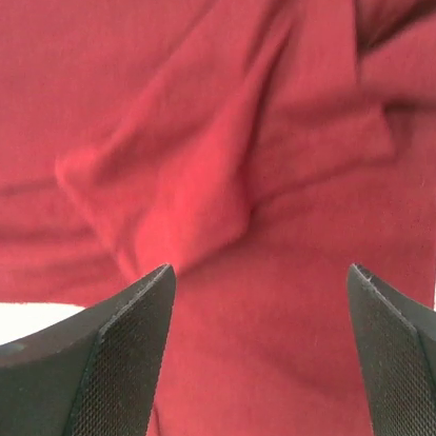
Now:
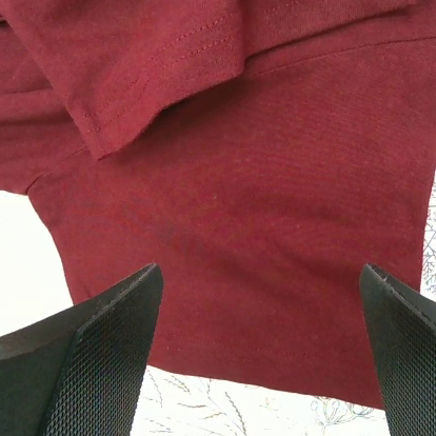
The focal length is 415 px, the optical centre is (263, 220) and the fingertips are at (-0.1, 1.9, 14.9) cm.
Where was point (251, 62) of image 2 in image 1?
[257, 206]
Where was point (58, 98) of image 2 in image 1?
[105, 243]
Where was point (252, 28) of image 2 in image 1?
[253, 184]
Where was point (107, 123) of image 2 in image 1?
[144, 265]
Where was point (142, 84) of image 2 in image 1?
[168, 236]
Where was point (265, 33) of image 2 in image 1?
[265, 185]
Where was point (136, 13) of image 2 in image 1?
[159, 178]
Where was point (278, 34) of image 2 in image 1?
[277, 184]
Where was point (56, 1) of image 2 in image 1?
[97, 174]
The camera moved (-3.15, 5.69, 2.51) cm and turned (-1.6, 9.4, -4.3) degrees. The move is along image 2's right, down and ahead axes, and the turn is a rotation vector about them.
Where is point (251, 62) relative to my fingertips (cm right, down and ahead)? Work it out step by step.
Same point in image 1: (257, 206)
Lens distortion: small
With the camera's turn undone = (257, 206) rotated by (1.6, -9.4, 4.3) degrees = (190, 191)
Parallax in y = 191 - 62 = 129 px
Pixels from centre = 191 - 220 = -29 px
Depth = (focal length × move down - pixels from centre × move ahead) / parallax = (415 × 5.69 - (-29) × 2.51) / 129 = (2361.35 - (-72.79)) / 129 = 2434.14 / 129 = 18.9 cm
Right of the camera = (x - centre x) × depth / focal length = (251 - 263) × 18.9 / 415 = -0.5 cm
Down from the camera = (y - centre y) × depth / focal length = (62 - 220) × 18.9 / 415 = -7.2 cm
Offset = (right, down, depth) - fingertips = (-0.5, -7.2, 18.9) - (-0.1, 1.9, 14.9) = (-0.4, -9.1, 4.0) cm
Between the fingers? no
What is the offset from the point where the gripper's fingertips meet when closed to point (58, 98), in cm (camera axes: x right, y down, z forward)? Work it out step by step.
Same point in image 1: (105, 243)
Lens distortion: small
With the camera's turn undone = (105, 243) rotated by (1.6, -9.4, 4.3) degrees = (20, 217)
Parallax in y = 217 - 98 = 119 px
Pixels from centre = 217 - 220 = -3 px
Depth = (focal length × move down - pixels from centre × move ahead) / parallax = (415 × 5.69 - (-3) × 2.51) / 119 = (2361.35 - (-7.53)) / 119 = 2368.88 / 119 = 19.9 cm
Right of the camera = (x - centre x) × depth / focal length = (58 - 263) × 19.9 / 415 = -9.8 cm
Down from the camera = (y - centre y) × depth / focal length = (98 - 220) × 19.9 / 415 = -5.9 cm
Offset = (right, down, depth) - fingertips = (-9.8, -5.9, 19.9) - (-0.1, 1.9, 14.9) = (-9.7, -7.8, 5.0) cm
Between the fingers? no
